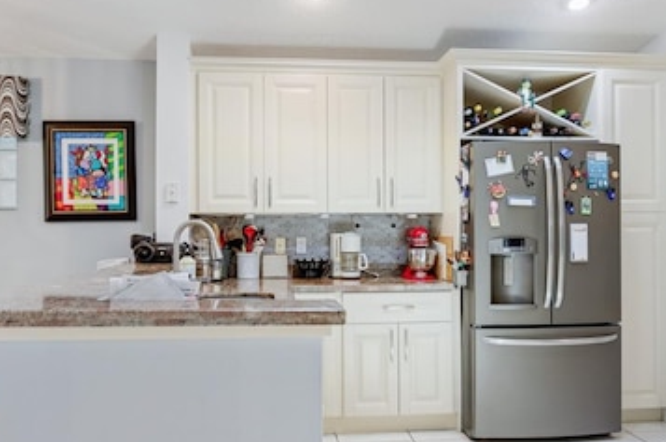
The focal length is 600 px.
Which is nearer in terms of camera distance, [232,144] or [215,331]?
[215,331]

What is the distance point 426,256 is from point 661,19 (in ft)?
6.81

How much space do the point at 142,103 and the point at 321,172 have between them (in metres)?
1.36

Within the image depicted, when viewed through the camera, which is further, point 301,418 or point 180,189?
point 180,189

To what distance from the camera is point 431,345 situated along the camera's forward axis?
367 centimetres

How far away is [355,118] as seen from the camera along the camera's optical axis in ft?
12.8

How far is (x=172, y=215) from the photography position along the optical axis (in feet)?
12.2

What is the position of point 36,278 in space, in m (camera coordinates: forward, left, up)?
(4.09, 2.02, -0.39)

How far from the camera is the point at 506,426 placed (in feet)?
11.2

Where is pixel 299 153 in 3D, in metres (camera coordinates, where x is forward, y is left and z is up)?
(3.87, 0.22, 0.43)

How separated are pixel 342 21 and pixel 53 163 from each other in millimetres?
2130

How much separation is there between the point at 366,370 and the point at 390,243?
3.21 feet

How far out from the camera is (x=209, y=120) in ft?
12.5

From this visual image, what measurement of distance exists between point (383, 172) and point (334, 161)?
32 cm

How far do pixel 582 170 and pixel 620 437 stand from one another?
1605mm

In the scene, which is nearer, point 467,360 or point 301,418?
point 301,418

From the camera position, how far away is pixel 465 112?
384 cm

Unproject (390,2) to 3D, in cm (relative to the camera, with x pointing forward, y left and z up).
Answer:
(354, -34, 127)

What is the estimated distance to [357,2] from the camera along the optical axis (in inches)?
139

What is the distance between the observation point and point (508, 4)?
11.8 ft

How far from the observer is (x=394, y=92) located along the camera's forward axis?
3933 mm
